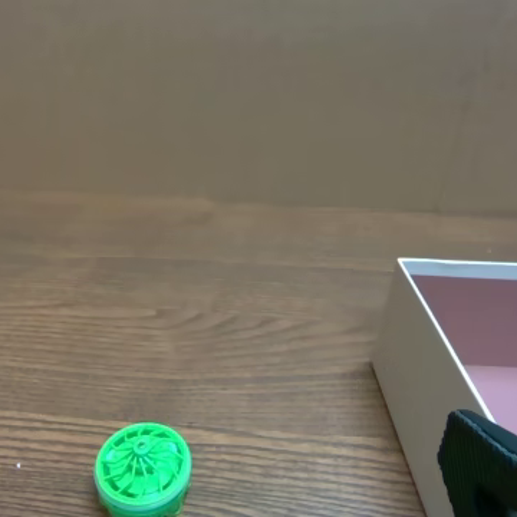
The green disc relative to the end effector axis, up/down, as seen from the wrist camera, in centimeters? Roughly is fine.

13 cm down

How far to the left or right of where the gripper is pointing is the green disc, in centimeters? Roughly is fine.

4 cm to the left

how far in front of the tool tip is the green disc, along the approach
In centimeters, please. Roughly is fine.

Approximately 10 cm

